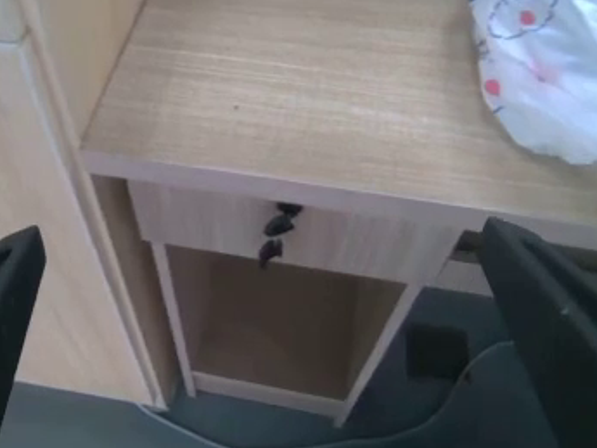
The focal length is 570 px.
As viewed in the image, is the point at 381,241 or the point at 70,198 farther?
the point at 381,241

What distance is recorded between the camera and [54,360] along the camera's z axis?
2.731ft

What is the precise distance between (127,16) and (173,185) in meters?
0.169

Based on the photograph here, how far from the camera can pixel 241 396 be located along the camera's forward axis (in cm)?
104.2

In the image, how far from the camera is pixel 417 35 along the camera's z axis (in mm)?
565

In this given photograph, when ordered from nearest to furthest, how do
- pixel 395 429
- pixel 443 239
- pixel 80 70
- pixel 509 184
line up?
pixel 80 70 < pixel 509 184 < pixel 443 239 < pixel 395 429

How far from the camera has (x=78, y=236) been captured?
52.6 cm

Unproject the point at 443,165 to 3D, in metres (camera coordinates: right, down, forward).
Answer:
(0.109, -0.045, 0.472)

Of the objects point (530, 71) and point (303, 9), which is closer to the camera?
point (530, 71)

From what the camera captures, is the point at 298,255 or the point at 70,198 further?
the point at 298,255

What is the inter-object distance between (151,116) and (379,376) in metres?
0.800

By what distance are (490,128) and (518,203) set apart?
0.250ft

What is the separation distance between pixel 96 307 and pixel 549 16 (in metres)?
0.526

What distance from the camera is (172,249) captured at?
0.638m

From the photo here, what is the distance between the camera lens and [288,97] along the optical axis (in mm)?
499

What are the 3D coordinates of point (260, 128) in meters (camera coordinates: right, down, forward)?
(-0.034, -0.078, 0.475)

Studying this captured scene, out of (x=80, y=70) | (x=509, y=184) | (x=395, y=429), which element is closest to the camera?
(x=80, y=70)

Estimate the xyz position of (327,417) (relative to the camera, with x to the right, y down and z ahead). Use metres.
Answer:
(0.050, 0.363, 1.059)

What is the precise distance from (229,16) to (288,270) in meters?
0.597

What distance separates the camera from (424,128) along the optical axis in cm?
49.4

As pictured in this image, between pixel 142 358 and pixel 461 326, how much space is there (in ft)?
2.183

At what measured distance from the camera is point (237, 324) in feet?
3.297

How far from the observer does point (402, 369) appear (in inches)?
44.44
